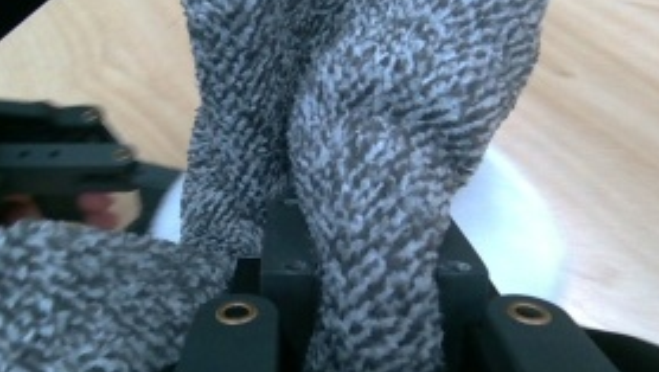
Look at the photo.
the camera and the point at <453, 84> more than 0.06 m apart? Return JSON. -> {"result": true}
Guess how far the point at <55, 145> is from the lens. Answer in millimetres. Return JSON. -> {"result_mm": 185}
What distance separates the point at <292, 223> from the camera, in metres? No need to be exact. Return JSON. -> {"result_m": 0.09}
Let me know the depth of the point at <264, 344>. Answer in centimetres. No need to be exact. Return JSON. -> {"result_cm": 7}
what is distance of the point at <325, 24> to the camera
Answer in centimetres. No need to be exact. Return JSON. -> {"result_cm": 10}
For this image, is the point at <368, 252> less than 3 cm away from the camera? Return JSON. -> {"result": false}
